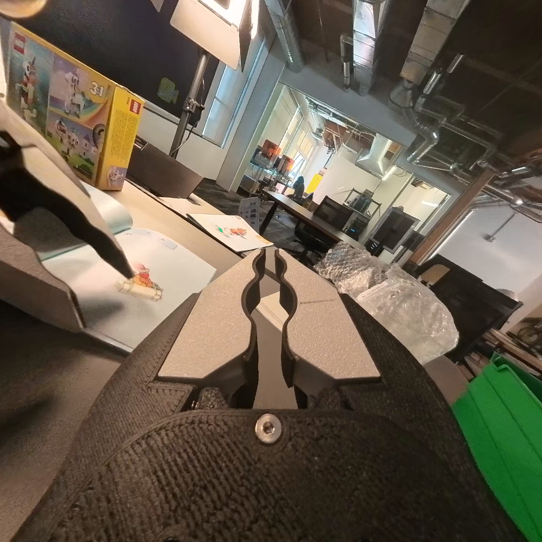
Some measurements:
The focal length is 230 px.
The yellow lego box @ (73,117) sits 31.7 cm from the camera.
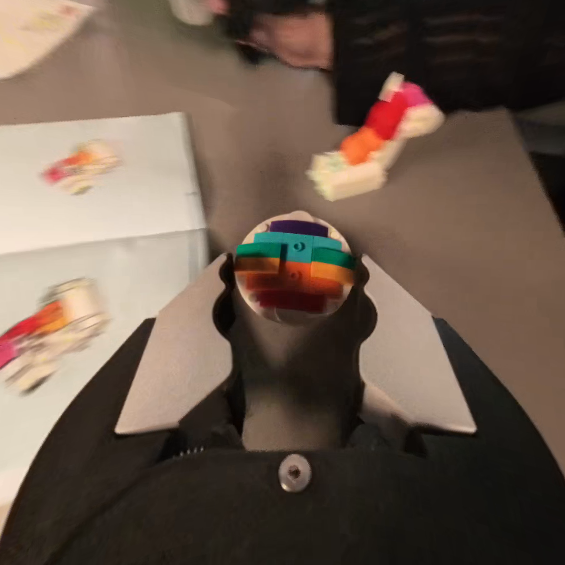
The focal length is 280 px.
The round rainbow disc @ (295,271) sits 14.0 cm from the camera.
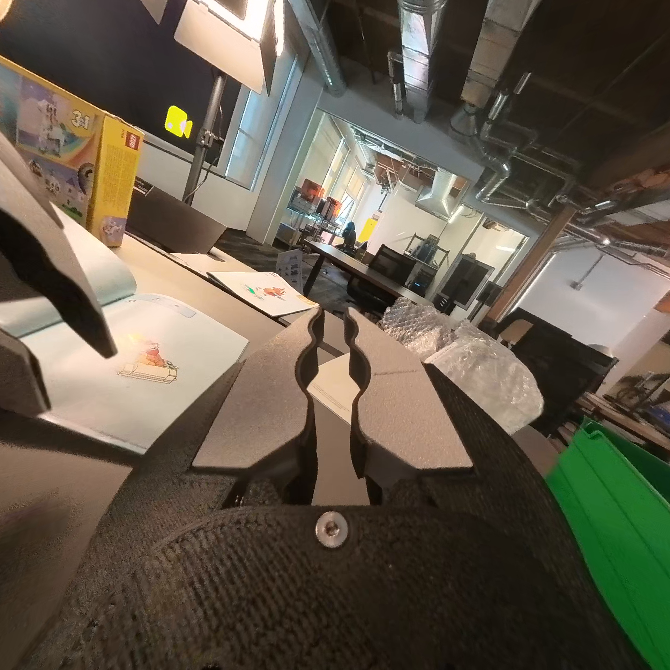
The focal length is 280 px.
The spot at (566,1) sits 240.3 cm from the camera.
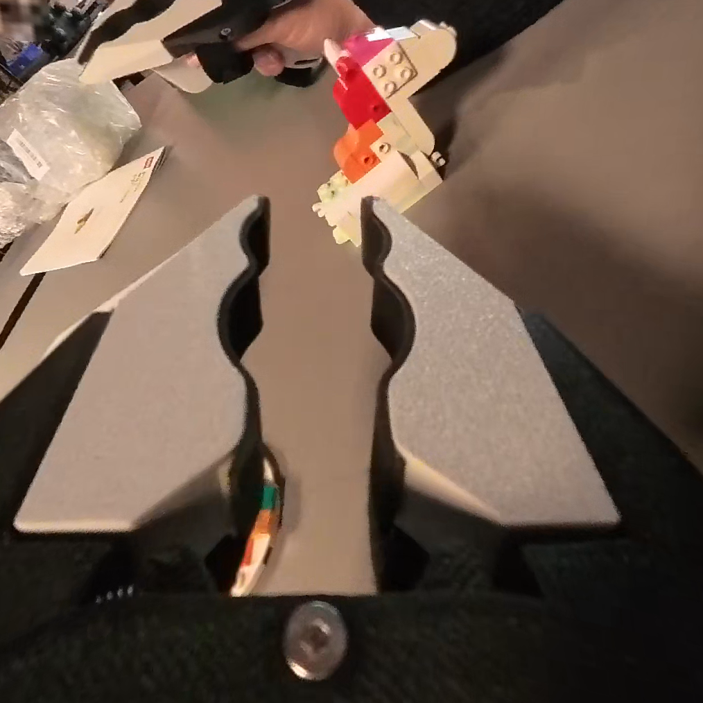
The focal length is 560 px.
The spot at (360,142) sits 22.2 cm from the camera.
